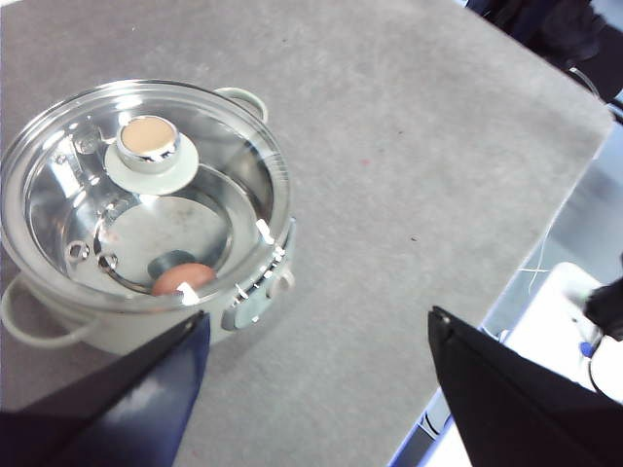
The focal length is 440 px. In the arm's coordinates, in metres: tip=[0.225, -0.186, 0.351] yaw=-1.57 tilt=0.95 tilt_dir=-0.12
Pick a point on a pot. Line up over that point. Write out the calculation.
Pot: at (141, 185)
Where the gripper would land: (259, 461)
Gap right in the picture ~ -0.113 m
Gap up in the picture ~ 0.170 m
Picture right, in the arm's axes = (cos(yaw), sin(yaw)) = (cos(-1.57), sin(-1.57)) = (0.001, -1.000)
Picture up, in the arm's axes = (-sin(yaw), cos(yaw)) = (1.000, 0.001)
Move = gap right * picture right + gap up * picture up = -0.113 * (0.001, -1.000) + 0.170 * (1.000, 0.001) = (0.170, 0.113) m
Goal = tip + move = (0.225, -0.186) + (0.170, 0.113) = (0.395, -0.073) m
Distance to move = sqrt(0.170**2 + 0.113**2) = 0.204 m
Lined up before the move (within 0.02 m)? 0.204 >= 0.02, so no
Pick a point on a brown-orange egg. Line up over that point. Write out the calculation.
Brown-orange egg: at (196, 274)
Where the gripper would land: (259, 461)
Gap right in the picture ~ -0.072 m
Gap up in the picture ~ 0.137 m
Picture right, in the arm's axes = (cos(yaw), sin(yaw)) = (cos(-1.57), sin(-1.57)) = (0.001, -1.000)
Picture up, in the arm's axes = (-sin(yaw), cos(yaw)) = (1.000, 0.001)
Move = gap right * picture right + gap up * picture up = -0.072 * (0.001, -1.000) + 0.137 * (1.000, 0.001) = (0.137, 0.072) m
Goal = tip + move = (0.225, -0.186) + (0.137, 0.072) = (0.362, -0.114) m
Distance to move = sqrt(0.137**2 + 0.072**2) = 0.155 m
Lined up before the move (within 0.02 m)? 0.155 >= 0.02, so no
